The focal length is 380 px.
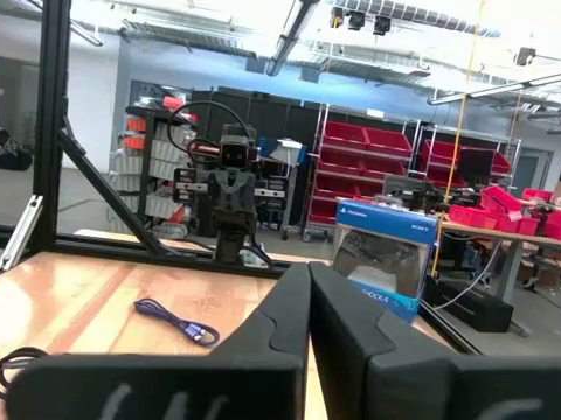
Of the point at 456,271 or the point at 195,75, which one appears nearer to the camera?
the point at 456,271

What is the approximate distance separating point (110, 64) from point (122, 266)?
188.13 inches

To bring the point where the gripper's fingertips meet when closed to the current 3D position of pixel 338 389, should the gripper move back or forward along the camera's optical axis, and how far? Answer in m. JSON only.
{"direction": "back", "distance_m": 0.034}

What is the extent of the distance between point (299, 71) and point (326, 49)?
1.620 feet

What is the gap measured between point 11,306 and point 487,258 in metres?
3.847

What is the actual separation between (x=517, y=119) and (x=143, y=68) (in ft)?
15.931

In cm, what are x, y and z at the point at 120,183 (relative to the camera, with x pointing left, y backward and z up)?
(109.4, -255.4, 17.9)

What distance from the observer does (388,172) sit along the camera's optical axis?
4.259 metres

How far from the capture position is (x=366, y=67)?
4.794 meters

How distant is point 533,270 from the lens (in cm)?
369.8

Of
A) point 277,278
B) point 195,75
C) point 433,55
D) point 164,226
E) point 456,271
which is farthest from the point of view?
point 195,75

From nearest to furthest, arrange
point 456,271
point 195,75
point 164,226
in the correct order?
point 164,226 < point 456,271 < point 195,75

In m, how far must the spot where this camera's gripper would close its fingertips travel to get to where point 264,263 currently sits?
0.678

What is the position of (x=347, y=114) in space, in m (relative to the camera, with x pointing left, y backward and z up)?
(-0.739, -4.214, 1.053)

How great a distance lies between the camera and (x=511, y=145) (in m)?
4.876

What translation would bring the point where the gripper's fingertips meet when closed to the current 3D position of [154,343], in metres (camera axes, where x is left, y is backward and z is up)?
(0.162, -0.350, -0.146)

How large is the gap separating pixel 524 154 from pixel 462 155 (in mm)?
1748

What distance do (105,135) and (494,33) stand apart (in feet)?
15.212

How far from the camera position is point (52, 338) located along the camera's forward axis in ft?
1.413

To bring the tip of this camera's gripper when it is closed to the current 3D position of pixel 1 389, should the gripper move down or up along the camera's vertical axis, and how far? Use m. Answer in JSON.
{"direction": "down", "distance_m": 0.145}

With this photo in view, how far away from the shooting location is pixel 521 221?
2.529 metres

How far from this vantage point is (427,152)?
434.1 centimetres

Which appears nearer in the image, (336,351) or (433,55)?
(336,351)

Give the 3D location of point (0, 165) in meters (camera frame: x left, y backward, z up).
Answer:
(0.630, -0.824, 0.101)

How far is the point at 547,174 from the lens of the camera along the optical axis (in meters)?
5.006

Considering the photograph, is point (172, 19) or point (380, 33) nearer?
point (380, 33)

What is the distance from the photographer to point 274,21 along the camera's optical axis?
420.7 cm
